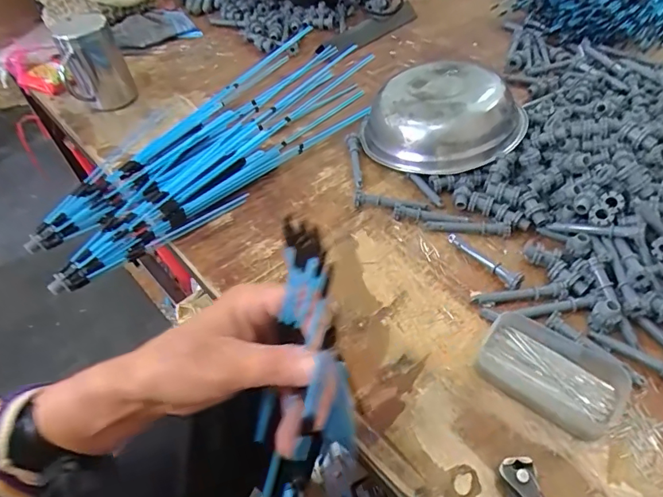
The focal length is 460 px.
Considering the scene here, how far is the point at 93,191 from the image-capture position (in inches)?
23.28

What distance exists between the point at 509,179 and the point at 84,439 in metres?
0.499

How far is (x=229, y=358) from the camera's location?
0.247 m

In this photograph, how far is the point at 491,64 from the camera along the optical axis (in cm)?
78.1

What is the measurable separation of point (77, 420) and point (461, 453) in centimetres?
28.9

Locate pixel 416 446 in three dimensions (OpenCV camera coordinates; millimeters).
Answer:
(72, 167, 389)

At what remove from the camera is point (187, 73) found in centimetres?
88.4

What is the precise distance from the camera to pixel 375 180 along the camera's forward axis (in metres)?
0.618

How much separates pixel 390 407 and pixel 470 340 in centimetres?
10.5

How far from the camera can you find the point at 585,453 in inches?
14.79

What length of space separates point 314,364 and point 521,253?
0.361 meters

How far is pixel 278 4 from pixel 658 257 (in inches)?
33.20

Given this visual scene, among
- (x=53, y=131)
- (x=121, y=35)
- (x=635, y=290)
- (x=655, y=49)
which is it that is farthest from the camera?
(x=53, y=131)

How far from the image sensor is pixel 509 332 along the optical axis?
431mm

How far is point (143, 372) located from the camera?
10.48 inches

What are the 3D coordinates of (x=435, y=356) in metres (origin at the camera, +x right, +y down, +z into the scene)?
(0.101, 0.104, 0.441)

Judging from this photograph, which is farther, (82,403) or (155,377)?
(82,403)

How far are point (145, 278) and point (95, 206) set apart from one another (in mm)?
1102

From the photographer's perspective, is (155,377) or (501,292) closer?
(155,377)

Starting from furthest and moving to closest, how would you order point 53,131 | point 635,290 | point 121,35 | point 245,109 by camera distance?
point 53,131 → point 121,35 → point 245,109 → point 635,290

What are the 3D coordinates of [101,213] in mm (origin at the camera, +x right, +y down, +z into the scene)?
(-287, -44, 590)

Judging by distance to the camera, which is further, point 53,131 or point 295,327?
point 53,131

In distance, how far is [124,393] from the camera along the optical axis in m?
0.270
